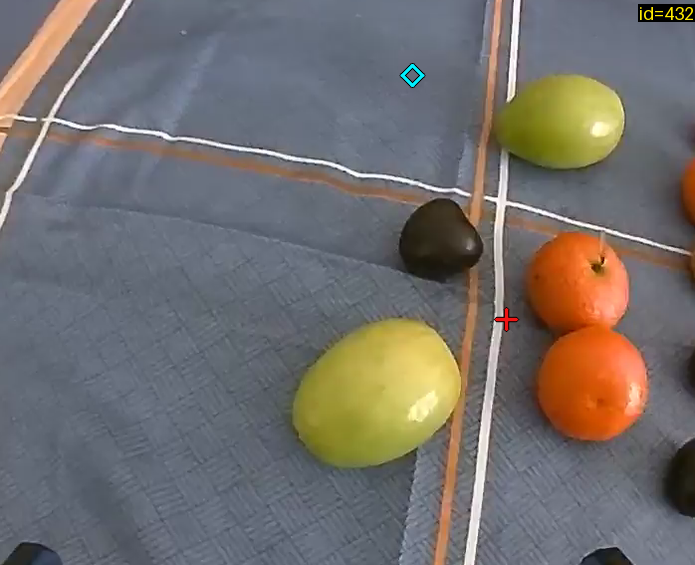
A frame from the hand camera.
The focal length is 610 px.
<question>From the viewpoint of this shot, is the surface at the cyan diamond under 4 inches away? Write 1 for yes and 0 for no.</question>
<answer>0</answer>
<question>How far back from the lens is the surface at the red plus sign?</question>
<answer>approx. 8.1 inches</answer>
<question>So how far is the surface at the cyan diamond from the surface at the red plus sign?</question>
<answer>approx. 4.6 inches</answer>
